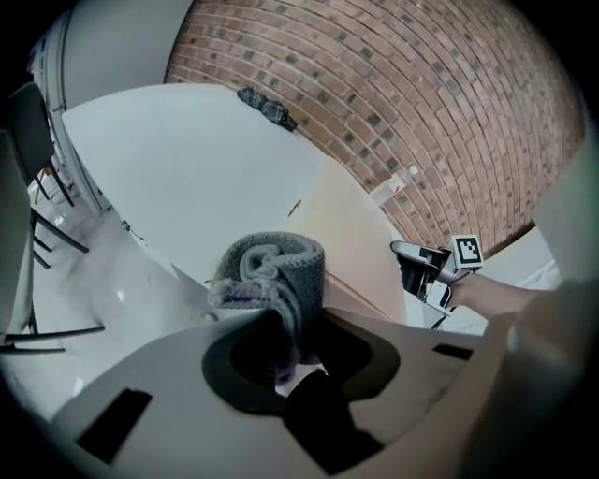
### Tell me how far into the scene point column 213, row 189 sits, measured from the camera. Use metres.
Roughly 0.172 m

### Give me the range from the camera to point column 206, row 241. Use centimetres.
Roughly 13.8 cm

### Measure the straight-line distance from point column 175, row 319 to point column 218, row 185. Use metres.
Roughly 0.172 m

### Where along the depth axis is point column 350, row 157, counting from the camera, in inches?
Roughly 20.6 in

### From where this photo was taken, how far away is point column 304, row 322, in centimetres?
Roughly 8.2 cm

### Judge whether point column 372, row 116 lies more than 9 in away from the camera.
Yes

